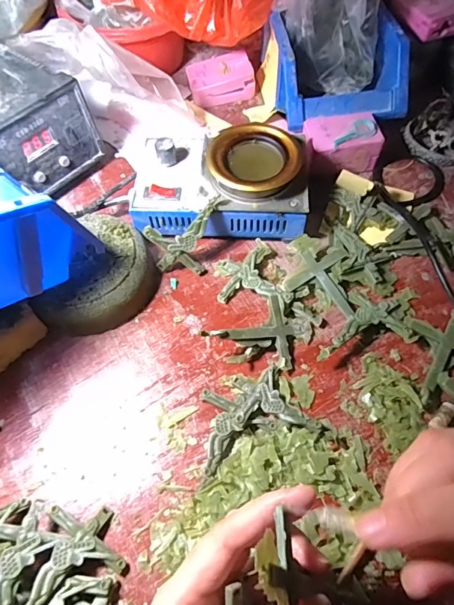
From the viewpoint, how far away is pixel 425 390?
305 mm

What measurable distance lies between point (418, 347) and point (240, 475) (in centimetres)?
16.8

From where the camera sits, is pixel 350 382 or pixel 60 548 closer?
pixel 60 548

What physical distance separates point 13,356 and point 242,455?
19.1 cm

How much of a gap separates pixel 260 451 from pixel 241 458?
1.4 centimetres

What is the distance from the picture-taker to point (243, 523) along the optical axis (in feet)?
0.658

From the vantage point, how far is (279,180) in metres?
0.338

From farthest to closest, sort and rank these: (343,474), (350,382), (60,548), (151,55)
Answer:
(151,55) > (350,382) > (343,474) > (60,548)

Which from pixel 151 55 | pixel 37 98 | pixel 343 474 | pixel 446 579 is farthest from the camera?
pixel 151 55

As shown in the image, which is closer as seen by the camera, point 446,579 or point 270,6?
point 446,579

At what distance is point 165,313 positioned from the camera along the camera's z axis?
0.353 meters

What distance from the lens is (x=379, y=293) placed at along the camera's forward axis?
349 mm

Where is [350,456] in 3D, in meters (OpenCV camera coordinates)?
(0.084, 0.105, 0.289)

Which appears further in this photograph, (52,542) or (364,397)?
(364,397)

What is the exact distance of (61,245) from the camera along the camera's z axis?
29.6 centimetres

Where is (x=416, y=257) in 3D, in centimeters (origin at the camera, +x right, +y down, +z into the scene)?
(16.7, -3.9, 37.2)

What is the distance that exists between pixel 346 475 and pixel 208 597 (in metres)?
0.126

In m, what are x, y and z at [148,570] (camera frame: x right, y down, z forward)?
(-0.048, 0.166, 0.262)

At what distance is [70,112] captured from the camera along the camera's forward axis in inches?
14.84

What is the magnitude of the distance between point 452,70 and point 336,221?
0.815 ft

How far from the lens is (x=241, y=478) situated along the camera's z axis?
0.919ft

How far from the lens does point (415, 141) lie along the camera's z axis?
0.427m

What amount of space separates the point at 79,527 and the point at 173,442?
77 mm
